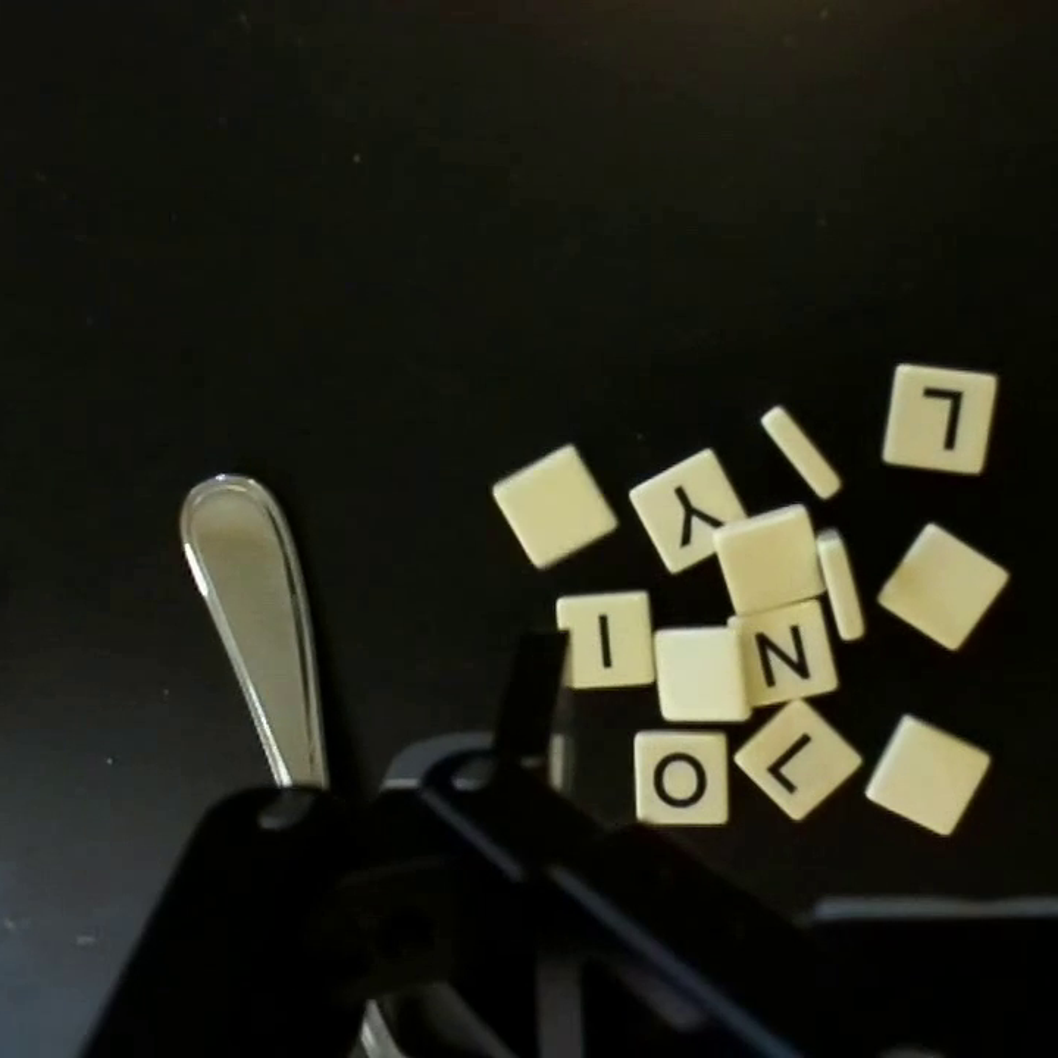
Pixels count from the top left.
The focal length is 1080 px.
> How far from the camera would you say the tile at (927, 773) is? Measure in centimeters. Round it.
Roughly 22 centimeters
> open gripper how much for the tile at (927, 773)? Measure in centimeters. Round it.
Roughly 2 centimeters
